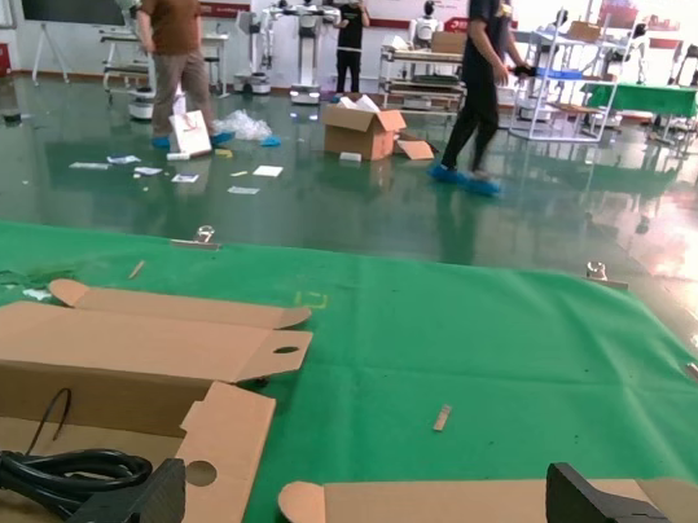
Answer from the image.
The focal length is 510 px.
- How far is the holed box at pixel column 223, row 442 away from the plain lid at pixel column 475, row 510?
- distance from the holed box at pixel column 223, row 442 to the plain lid at pixel column 475, row 510 is roughly 7.3in
- In this picture, how far from the camera is the plain lid at pixel column 475, row 510?
- The plain lid at pixel column 475, row 510 has a depth from the camera of 14.3in.
- Along the viewing direction, how far away is the holed box at pixel column 223, row 442?
- The holed box at pixel column 223, row 442 lies at roughly 13.2in from the camera.
- Tell which is farther away: the spot at column 257, row 354 or the spot at column 33, row 245.
- Measured from the camera, the farther of the spot at column 257, row 354 and the spot at column 33, row 245 is the spot at column 33, row 245.
